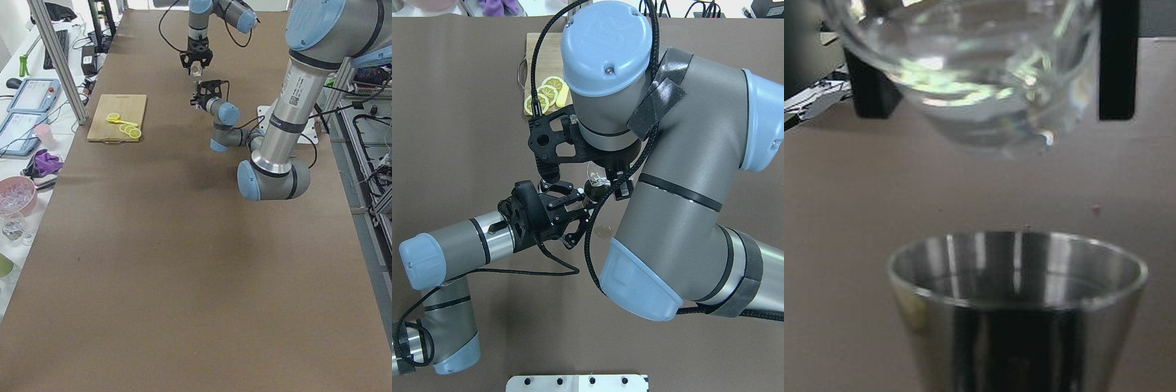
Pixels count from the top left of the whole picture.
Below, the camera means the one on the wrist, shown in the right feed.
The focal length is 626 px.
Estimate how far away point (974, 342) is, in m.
0.100
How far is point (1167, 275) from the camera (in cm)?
47.1
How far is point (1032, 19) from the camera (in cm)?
10.4
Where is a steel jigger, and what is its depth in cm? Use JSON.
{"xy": [1019, 342], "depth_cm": 9.8}
